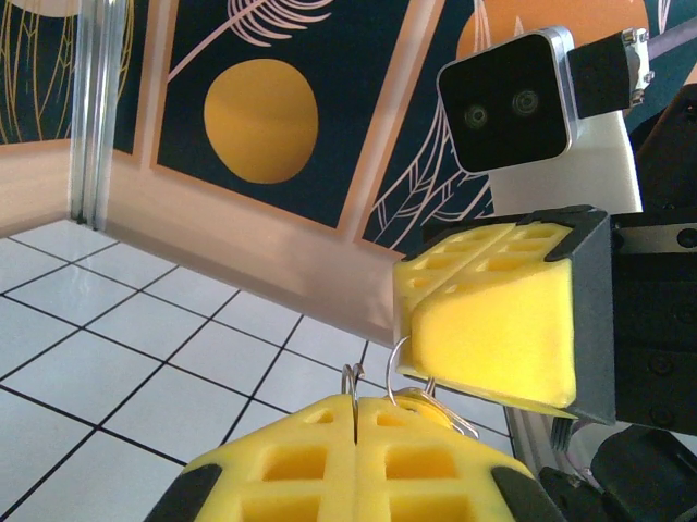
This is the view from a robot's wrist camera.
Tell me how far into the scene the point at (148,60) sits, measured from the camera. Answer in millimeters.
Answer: It's roughly 630 mm from the lens.
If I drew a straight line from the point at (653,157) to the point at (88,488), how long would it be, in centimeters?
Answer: approx 41.4 cm
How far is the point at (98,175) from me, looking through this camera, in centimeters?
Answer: 69.4 cm.
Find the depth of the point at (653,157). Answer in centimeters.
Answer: 19.4 cm.
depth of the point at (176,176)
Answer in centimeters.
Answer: Roughly 68.6 cm from the viewpoint.
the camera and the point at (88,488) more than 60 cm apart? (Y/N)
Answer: N
